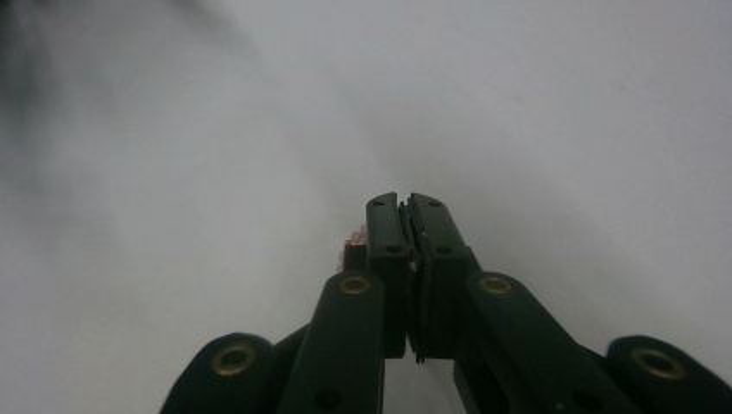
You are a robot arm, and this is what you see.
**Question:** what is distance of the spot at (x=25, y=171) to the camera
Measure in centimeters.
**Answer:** Depth: 14.1 centimeters.

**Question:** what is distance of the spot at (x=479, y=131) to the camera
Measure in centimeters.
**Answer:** Depth: 14.7 centimeters.

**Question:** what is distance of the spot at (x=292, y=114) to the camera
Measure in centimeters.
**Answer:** Depth: 15.2 centimeters.

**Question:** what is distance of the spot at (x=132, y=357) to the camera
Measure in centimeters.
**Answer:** Depth: 11.1 centimeters.

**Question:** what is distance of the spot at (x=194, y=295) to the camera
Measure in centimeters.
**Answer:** Depth: 12.0 centimeters.

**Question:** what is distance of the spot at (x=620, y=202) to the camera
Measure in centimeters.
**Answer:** Depth: 13.3 centimeters.

